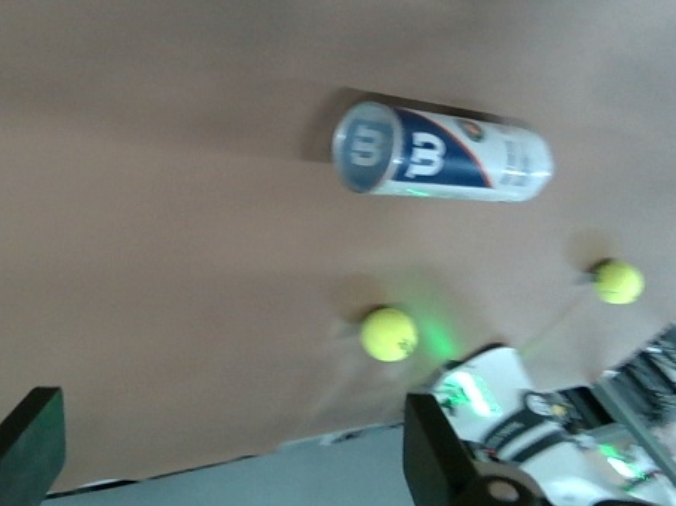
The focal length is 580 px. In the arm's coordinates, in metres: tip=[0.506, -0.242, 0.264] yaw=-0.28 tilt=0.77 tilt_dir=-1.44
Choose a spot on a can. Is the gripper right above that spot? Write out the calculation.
Can: at (442, 152)
Where the gripper would land: (86, 15)
Gap right in the image ≈ 0.244 m
Gap up in the image ≈ -0.141 m
Image right, in the arm's axes = (cos(yaw), sin(yaw)) = (cos(-0.28), sin(-0.28)) = (0.961, -0.276)
Image up, in the arm's axes = (-sin(yaw), cos(yaw)) = (0.276, 0.961)
Move = gap right · image right + gap up · image up = 0.244 · (0.961, -0.276) + (-0.141) · (0.276, 0.961) = (0.196, -0.203) m
Goal = tip + move = (0.506, -0.242) + (0.196, -0.203) = (0.702, -0.445) m
Length of the move = √(0.196² + (-0.203)²) = 0.282 m
Lined up (within 0.02 m)? 0.282 ≥ 0.02, so no
